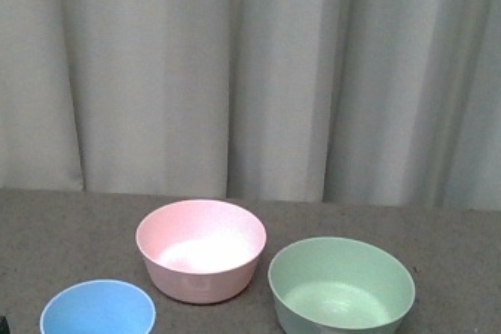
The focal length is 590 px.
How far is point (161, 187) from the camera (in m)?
0.703
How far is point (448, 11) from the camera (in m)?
0.581
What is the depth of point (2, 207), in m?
0.676
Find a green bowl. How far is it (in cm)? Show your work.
Pixel: (344, 296)
Opposite edges: (274, 298), (414, 298)
Apparent size = 414 − 274 = 140 px
Real size ≈ 11.6 cm
Depth = focal length × real size ÷ apparent size = 590 × 11.6 ÷ 140 = 48.9 cm
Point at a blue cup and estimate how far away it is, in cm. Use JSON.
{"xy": [98, 322], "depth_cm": 43.3}
